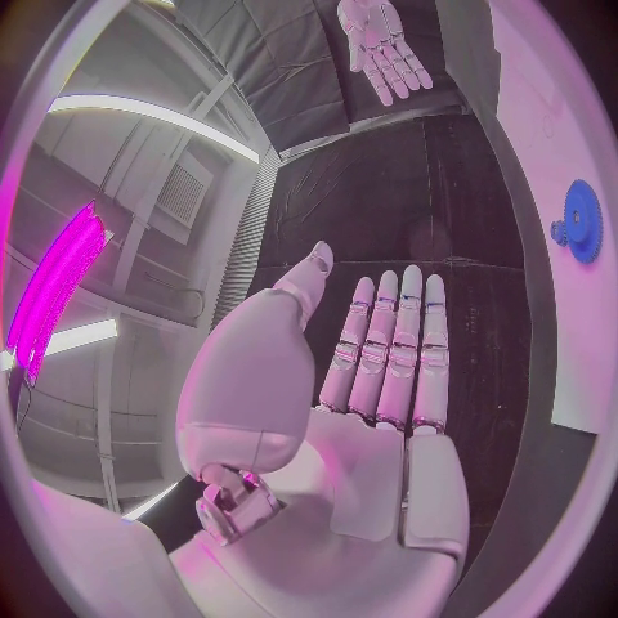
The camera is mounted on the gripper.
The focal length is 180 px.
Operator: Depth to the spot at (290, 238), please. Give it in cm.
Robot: 102.3
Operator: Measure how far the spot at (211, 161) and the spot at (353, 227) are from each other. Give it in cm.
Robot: 207.8
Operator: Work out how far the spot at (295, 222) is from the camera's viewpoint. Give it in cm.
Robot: 103.6
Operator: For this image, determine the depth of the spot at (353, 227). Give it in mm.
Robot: 819
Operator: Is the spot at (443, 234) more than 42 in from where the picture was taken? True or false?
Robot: False
